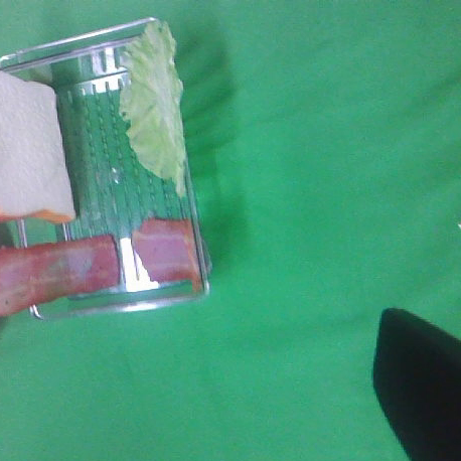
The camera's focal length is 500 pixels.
With the camera held level facing north, which way from centre lies the lettuce, east or west?
Answer: west
In pixel coordinates where y counts downward from the top row, which of the bacon strip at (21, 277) or the lettuce has the smaller y value?
Answer: the lettuce
Rotate this picture by 180°. Which side is the lettuce on relative to the bacon strip, right or left?
Answer: left
To grab the bacon strip, should the gripper head right or left in the camera's view?
Answer: left
